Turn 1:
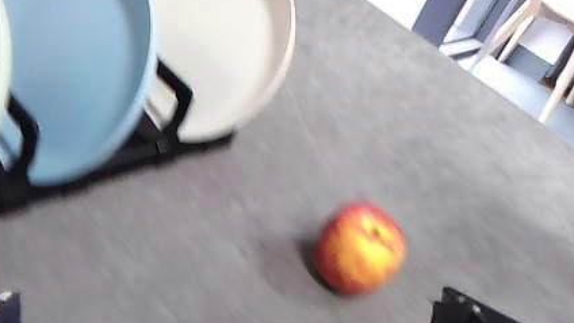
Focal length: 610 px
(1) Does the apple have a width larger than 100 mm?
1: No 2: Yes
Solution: 1
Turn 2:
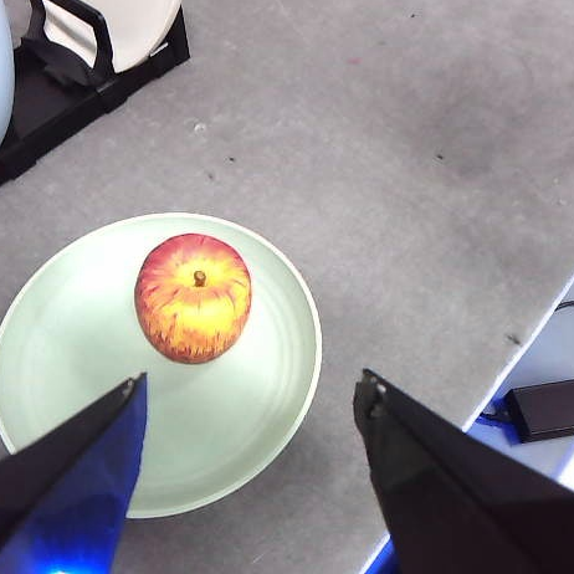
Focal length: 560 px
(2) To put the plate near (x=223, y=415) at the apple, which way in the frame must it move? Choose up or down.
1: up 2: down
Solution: 1
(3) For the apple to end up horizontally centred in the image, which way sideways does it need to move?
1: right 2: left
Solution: 1
